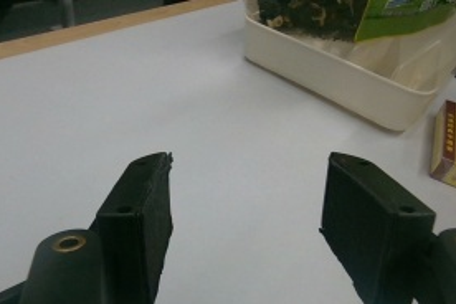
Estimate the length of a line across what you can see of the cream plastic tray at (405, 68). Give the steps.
Actual span ≈ 21.4 cm
Opposite edges: (249, 60), (455, 73)
Span in pixels = √((455 − 249)² + (73 − 60)²) = 206 px
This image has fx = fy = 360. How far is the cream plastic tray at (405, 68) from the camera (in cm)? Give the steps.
Distance from the camera = focal length × actual span ÷ span in pixels = 360 × 21.4 ÷ 206 = 37.4 cm
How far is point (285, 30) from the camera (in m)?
0.414
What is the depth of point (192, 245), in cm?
23.8
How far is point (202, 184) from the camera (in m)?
0.279
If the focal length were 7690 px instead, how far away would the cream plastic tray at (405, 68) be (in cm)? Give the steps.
Distance from the camera = focal length × actual span ÷ span in pixels = 7690 × 21.4 ÷ 206 = 798.9 cm
